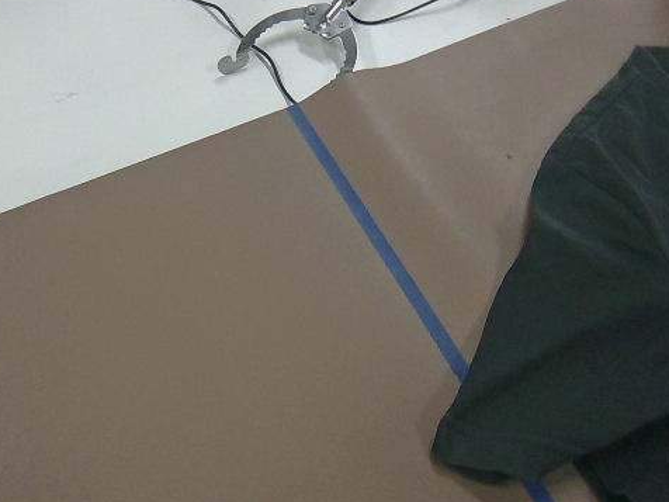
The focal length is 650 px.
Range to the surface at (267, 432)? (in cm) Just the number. 37.8
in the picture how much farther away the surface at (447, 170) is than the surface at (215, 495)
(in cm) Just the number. 11.7
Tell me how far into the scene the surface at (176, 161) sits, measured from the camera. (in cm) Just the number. 47.0
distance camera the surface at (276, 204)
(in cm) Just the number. 45.6
